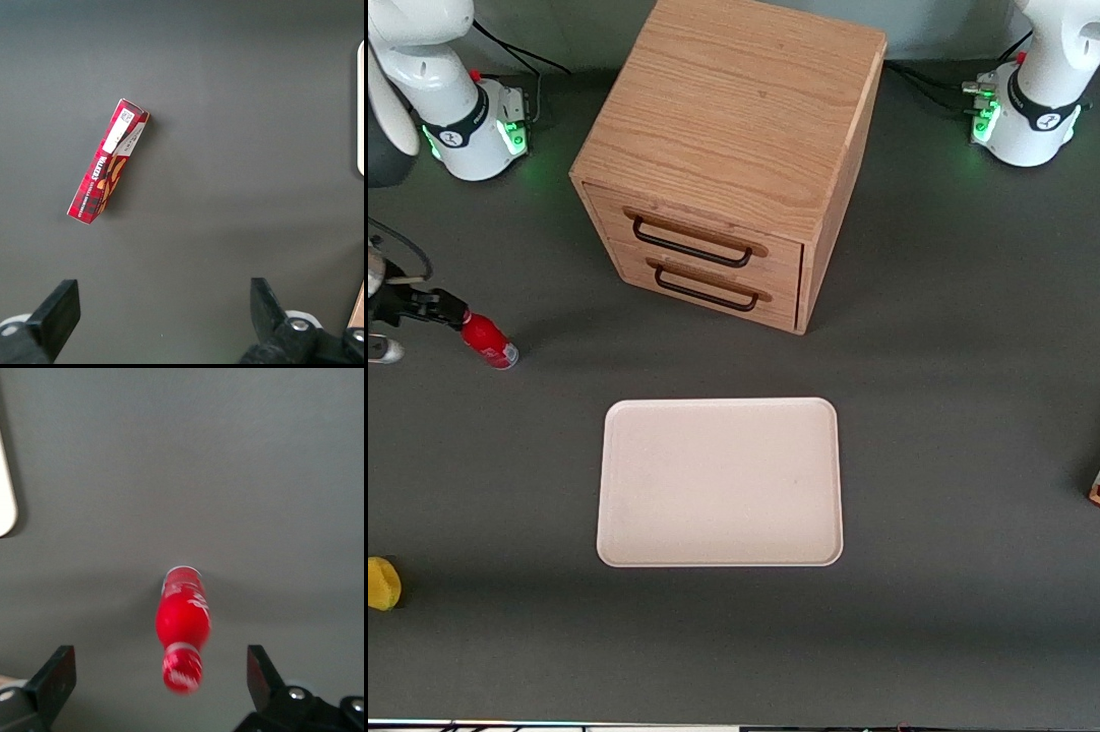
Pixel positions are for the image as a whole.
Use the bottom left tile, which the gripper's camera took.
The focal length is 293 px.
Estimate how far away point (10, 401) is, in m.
0.320
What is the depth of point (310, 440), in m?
0.327
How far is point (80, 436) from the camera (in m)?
0.328
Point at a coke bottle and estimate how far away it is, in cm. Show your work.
Location: (182, 627)
Edge pixels: (156, 630), (210, 630)
Size in the image = 210 - 156 = 54 px
Actual size ≈ 4.4 cm
Distance = focal length * actual size / size in the image = 293 * 4.4 / 54 = 23.9 cm
